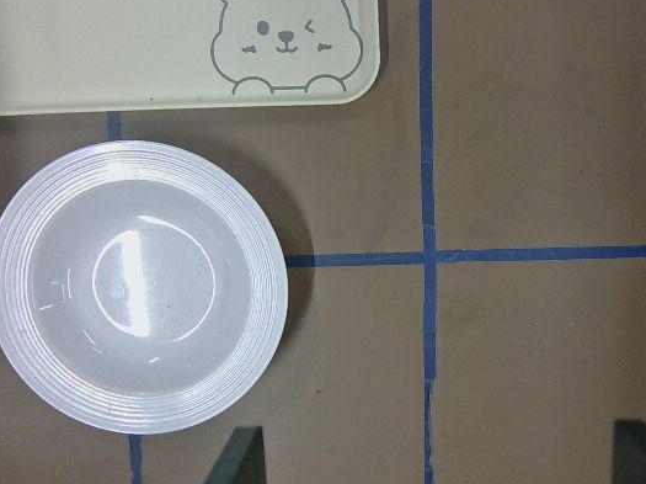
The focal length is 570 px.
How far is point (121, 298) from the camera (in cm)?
44.8
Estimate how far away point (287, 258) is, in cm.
45.5
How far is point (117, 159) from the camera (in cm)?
41.2
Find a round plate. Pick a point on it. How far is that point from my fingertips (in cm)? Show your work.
Where the fingertips would meet: pixel (435, 439), depth ≈ 16.0 cm
Round plate: pixel (142, 269), depth ≈ 44.6 cm
Forward = object depth - fingertip depth = 44.6 - 16.0 = 28.6 cm
Right of the fingertips ≈ -21.1 cm
Down from the fingertips ≈ -2.6 cm
Distance = √(forward² + right² + down²) = √(28.6² + (-21.1)² + (-2.6)²) = 35.6 cm
